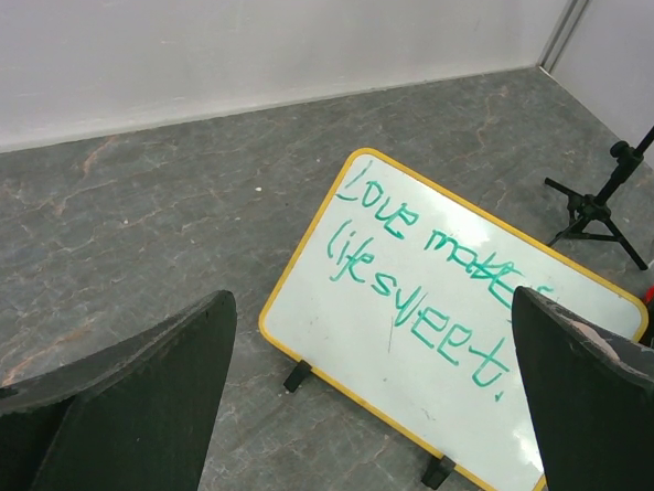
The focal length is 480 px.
* **the surface at (384, 285) ↔ the surface at (38, 121) distance:** 48.7 centimetres
* **nearer the camera, the surface at (386, 408) or the surface at (426, 81):** the surface at (386, 408)
* **the surface at (366, 273) range from camera:** 44.3 centimetres
* **the surface at (119, 179) z distance from camera:** 60.5 centimetres
* **the surface at (384, 285) distance from viewpoint:** 43.7 centimetres
